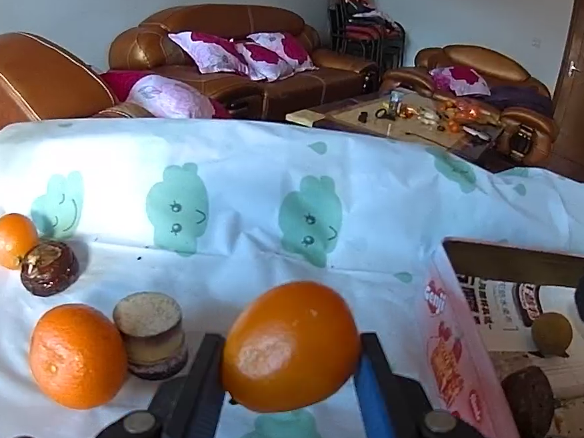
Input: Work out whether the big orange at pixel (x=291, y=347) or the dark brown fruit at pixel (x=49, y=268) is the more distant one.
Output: The dark brown fruit.
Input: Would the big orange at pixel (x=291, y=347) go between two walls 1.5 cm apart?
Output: No.
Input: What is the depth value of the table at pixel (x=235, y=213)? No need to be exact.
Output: 27 cm.
